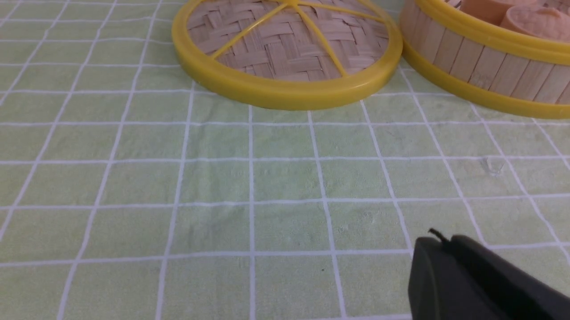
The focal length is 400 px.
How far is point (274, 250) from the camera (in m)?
0.232
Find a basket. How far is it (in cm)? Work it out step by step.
Pixel: (499, 67)
Opposite edges: (472, 101), (498, 26)
Size in the image = √((498 - 472)² + (101 - 26)²) = 79 px
Real size ≈ 6.6 cm
Depth = focal length · real size / size in the image = 400 · 6.6 / 79 = 33.4 cm
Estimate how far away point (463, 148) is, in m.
0.310
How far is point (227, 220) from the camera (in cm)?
24.4
